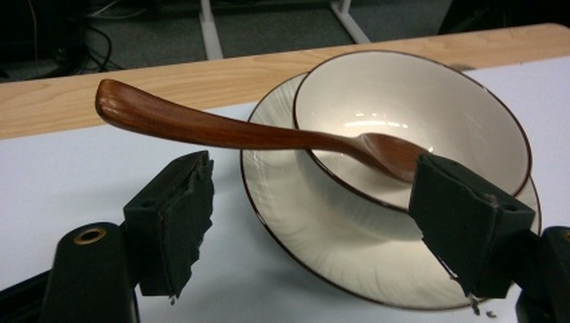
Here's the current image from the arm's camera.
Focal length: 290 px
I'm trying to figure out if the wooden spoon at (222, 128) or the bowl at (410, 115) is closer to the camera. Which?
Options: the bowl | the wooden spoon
the wooden spoon
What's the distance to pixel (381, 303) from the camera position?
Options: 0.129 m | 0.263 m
0.129 m
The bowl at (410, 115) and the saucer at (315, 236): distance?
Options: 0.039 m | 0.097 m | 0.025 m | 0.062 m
0.097 m
